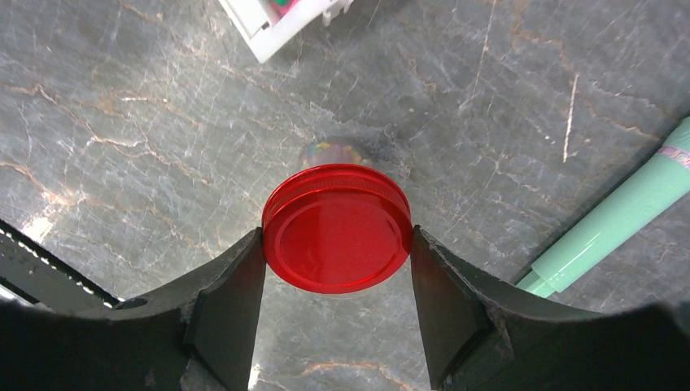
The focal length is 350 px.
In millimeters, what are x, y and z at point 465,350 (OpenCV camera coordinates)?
(29, 37, 83)

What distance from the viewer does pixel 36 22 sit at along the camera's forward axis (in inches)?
9.34

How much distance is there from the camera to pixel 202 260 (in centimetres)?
30.4

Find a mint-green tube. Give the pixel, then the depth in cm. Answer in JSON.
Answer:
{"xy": [619, 221], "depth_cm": 27.9}

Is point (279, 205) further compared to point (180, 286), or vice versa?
point (279, 205)

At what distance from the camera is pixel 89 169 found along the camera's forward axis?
27.3 cm

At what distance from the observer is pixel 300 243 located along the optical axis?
14.3cm

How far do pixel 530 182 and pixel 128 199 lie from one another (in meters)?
0.33

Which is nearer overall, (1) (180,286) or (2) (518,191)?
(1) (180,286)

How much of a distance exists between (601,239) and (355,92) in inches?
9.09

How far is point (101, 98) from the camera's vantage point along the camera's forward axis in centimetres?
25.5

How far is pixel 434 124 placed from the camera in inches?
10.79

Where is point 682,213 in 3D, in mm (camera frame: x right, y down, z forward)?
(304, 15, 313)

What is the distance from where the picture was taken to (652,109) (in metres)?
0.28

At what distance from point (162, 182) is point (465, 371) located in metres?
0.27

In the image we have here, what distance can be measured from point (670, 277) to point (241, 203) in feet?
1.34

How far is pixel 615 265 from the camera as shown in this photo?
329 mm

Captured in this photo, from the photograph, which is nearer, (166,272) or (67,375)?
(67,375)
